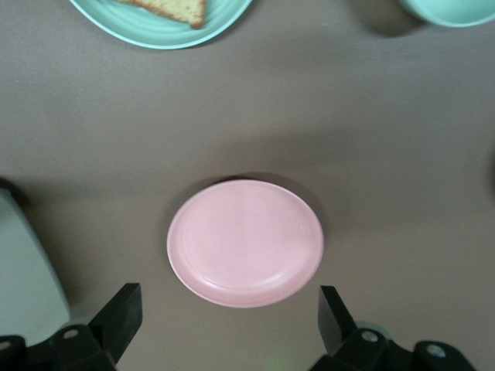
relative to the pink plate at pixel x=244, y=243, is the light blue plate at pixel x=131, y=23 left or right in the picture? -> left
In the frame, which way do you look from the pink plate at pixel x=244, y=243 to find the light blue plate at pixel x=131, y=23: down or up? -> up
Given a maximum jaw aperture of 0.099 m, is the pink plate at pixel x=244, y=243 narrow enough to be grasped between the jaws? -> No.
